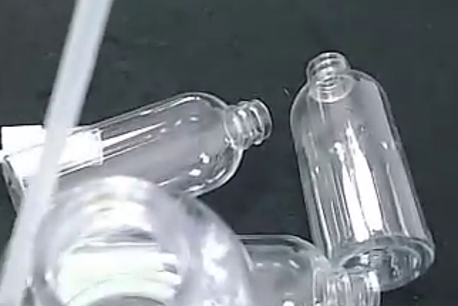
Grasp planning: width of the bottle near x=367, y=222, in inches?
1.5 in.

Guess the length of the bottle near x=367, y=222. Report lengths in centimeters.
10.2 cm.

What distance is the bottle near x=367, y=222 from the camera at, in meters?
0.231 m.

